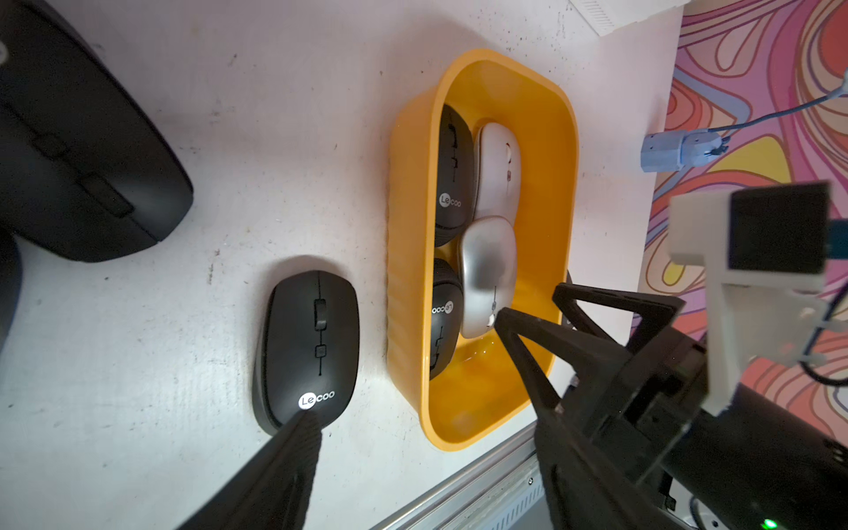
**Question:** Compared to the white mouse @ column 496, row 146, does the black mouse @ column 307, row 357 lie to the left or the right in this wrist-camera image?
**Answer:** left

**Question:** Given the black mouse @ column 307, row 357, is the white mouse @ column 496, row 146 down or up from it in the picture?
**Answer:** up

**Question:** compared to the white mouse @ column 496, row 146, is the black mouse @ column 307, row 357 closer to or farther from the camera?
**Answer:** closer

